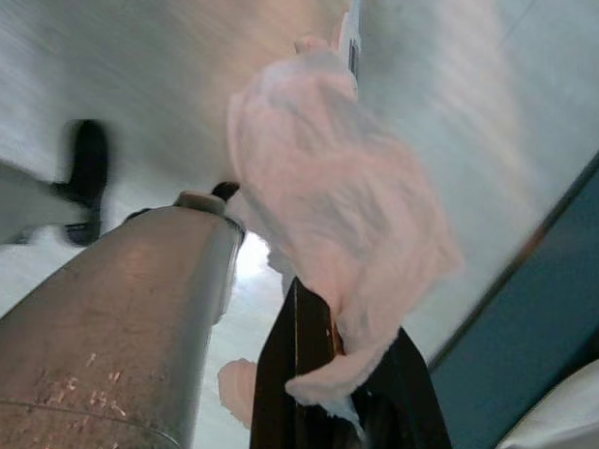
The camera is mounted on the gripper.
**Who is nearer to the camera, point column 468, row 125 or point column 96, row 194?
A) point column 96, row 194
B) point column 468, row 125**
A) point column 96, row 194

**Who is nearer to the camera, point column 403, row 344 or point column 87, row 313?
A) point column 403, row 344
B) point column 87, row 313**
A) point column 403, row 344

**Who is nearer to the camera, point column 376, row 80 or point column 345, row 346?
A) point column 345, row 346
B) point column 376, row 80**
A) point column 345, row 346

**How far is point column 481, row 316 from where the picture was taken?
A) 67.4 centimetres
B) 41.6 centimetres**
A) 67.4 centimetres

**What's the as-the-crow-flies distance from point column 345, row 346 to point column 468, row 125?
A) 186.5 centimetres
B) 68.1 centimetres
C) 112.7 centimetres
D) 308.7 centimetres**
B) 68.1 centimetres

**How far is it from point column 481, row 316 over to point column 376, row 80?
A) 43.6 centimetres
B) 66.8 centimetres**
A) 43.6 centimetres

